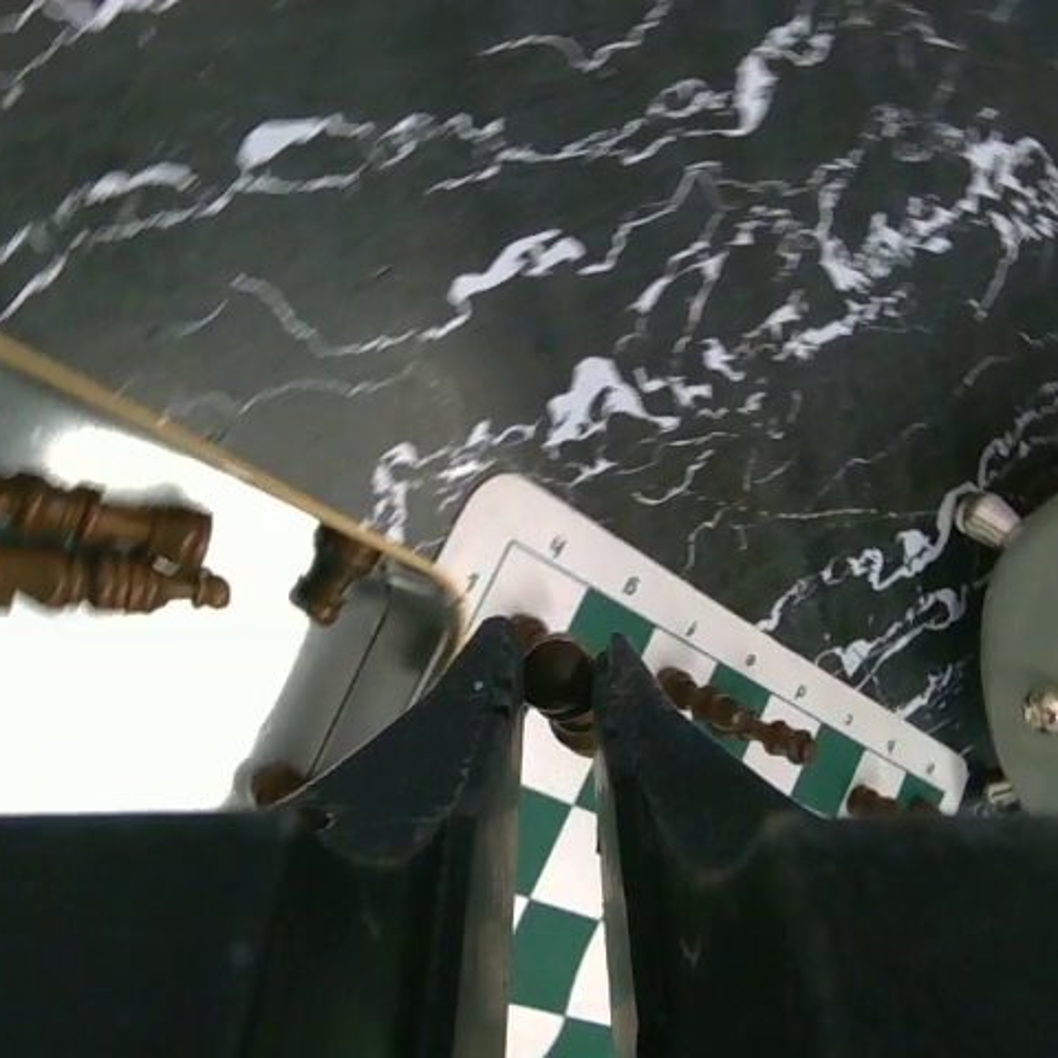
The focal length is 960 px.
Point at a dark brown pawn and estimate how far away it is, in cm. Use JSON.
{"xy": [344, 560], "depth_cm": 28.0}
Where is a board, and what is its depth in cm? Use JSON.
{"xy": [532, 560], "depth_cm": 33.1}
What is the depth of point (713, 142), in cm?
35.4
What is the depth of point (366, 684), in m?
0.300
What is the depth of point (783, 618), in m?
0.406
